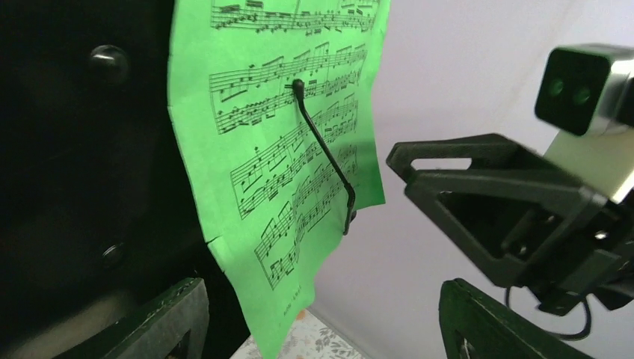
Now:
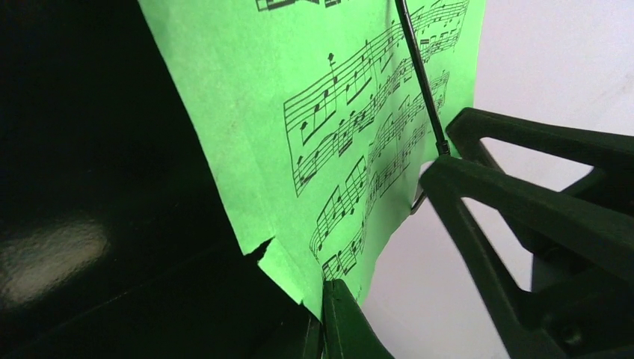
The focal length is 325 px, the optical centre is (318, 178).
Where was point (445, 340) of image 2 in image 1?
[425, 331]
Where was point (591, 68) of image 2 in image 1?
[488, 90]
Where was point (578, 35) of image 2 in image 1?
[474, 66]
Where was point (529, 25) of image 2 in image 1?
[439, 62]
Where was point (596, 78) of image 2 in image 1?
[494, 97]
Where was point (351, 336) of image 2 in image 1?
on the gripper
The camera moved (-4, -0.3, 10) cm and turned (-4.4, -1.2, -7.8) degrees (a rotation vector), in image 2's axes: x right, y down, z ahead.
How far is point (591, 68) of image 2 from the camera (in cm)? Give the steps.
In image 1: (488, 90)
Lens distortion: small
Without the rotation = (488, 90) rotated by (4.4, 1.2, 7.8) degrees = (513, 87)
Disparity in x = 513 − 591 = -78 px
Pixels from centre = 513 − 318 = 195 px
Depth = (focal length × move right − pixels from centre × move ahead) / disparity = (325 × (-4) − 195 × 10) / (-78) = (-1300 − 1950) / (-78) = -3250 / (-78) = 41.7 cm
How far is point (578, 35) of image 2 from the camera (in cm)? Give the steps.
In image 1: (474, 66)
Lens distortion: small
Without the rotation = (474, 66) rotated by (4.4, 1.2, 7.8) degrees = (503, 60)
Disparity in x = 503 − 578 = -75 px
Pixels from centre = 503 − 318 = 185 px
Depth = (focal length × move right − pixels from centre × move ahead) / disparity = (325 × (-4) − 185 × 10) / (-75) = (-1300 − 1850) / (-75) = -3150 / (-75) = 42.0 cm
